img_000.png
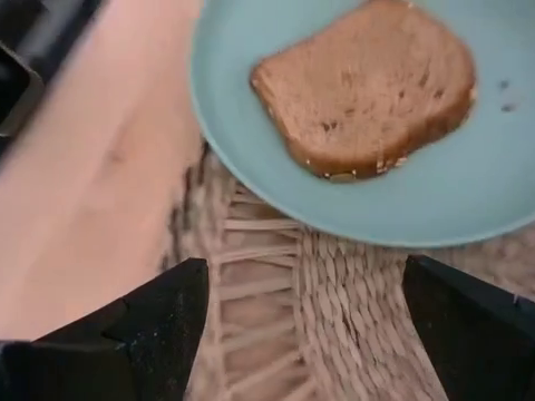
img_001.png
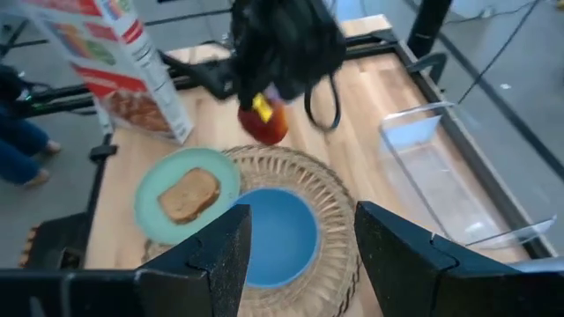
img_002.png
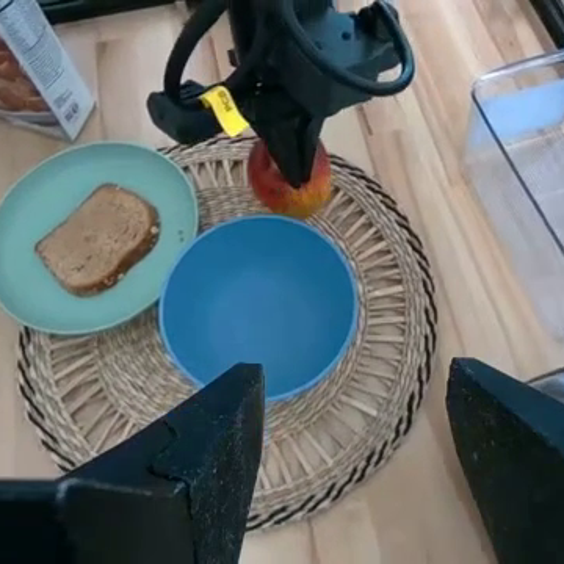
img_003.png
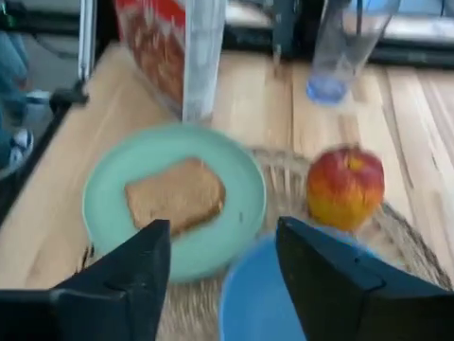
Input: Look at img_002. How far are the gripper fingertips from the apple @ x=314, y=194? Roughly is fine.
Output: 34 cm.
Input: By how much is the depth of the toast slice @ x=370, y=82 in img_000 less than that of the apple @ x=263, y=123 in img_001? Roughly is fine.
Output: 25 cm.
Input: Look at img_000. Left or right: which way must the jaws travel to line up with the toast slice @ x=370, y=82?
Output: Right.
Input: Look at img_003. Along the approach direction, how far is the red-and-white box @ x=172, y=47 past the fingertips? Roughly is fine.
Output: 29 cm.
